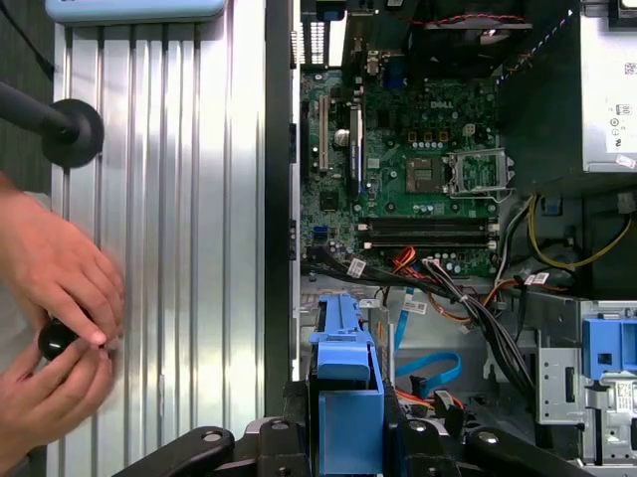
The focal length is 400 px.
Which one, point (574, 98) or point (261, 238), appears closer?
point (574, 98)

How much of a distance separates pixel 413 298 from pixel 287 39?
278 millimetres

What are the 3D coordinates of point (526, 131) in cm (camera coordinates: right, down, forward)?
(21.8, -11.6, 40.7)

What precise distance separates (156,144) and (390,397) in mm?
442

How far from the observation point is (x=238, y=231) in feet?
1.562

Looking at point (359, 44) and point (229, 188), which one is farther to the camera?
point (229, 188)

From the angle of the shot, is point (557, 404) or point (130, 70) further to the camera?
point (130, 70)

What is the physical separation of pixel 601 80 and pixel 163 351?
52.2cm

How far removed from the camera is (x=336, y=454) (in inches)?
4.96

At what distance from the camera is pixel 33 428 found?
40.1cm

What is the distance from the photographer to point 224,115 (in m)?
0.480

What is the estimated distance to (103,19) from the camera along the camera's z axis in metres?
0.464

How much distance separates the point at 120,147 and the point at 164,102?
77 millimetres

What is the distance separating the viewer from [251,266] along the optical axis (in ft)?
1.556

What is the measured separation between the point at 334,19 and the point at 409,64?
0.350 feet

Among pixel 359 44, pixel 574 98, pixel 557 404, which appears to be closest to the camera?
pixel 557 404

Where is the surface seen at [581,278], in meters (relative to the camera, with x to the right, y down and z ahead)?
(0.302, 0.041, 0.446)

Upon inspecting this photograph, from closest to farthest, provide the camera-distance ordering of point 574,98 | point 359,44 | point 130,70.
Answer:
point 574,98 < point 359,44 < point 130,70

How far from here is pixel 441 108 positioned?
0.462 m

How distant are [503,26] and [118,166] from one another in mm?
436

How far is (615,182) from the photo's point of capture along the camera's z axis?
367 mm

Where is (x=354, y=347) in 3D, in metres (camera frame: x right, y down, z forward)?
(0.013, 0.037, 0.138)

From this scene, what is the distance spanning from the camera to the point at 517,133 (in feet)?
1.393
